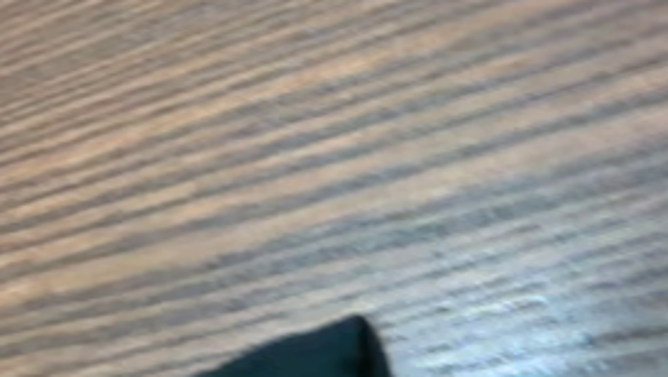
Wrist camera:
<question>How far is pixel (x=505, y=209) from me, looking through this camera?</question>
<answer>118 mm</answer>
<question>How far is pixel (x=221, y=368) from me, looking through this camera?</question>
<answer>119 mm</answer>
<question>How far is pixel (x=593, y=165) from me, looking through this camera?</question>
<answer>117 mm</answer>
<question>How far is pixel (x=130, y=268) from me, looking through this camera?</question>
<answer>131 mm</answer>
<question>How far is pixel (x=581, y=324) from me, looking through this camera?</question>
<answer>109 mm</answer>
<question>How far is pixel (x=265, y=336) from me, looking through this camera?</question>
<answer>120 mm</answer>
